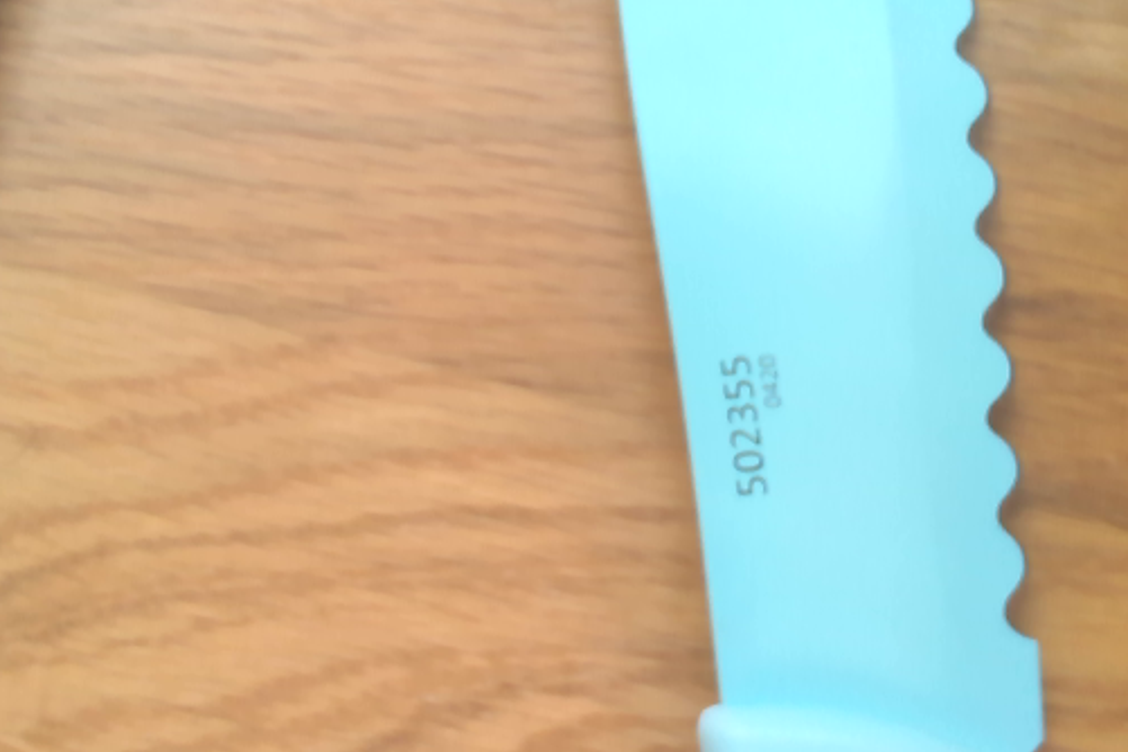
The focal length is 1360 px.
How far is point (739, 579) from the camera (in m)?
0.136
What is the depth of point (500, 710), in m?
0.146
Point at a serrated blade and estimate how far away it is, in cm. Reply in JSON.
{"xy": [822, 264], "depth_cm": 13.9}
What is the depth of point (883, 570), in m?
0.135
